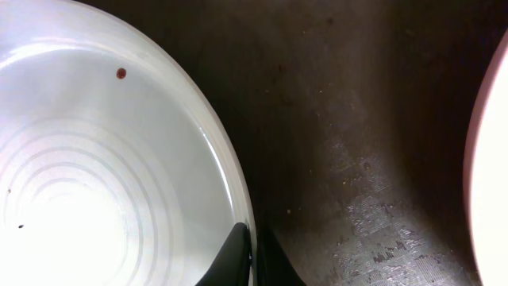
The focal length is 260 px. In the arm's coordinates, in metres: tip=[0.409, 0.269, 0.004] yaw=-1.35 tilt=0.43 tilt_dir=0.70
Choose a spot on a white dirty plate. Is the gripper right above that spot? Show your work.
White dirty plate: pixel (125, 202)
Where the gripper would land: (256, 226)
Error right in the picture ~ -0.061 m
Error up in the picture ~ 0.006 m
Picture right, in the arm's axes = (cos(yaw), sin(yaw)) = (cos(-1.35), sin(-1.35)) = (0.219, -0.976)
Picture up, in the arm's axes = (-sin(yaw), cos(yaw)) = (0.976, 0.219)
Move = error right * picture right + error up * picture up = -0.061 * (0.219, -0.976) + 0.006 * (0.976, 0.219) = (-0.008, 0.061) m
Target = tip + move = (0.409, 0.269) + (-0.008, 0.061) = (0.401, 0.330) m
Length of the move = sqrt((-0.008)**2 + 0.061**2) = 0.062 m
Lined up (within 0.02 m)? 0.062 >= 0.02, so no
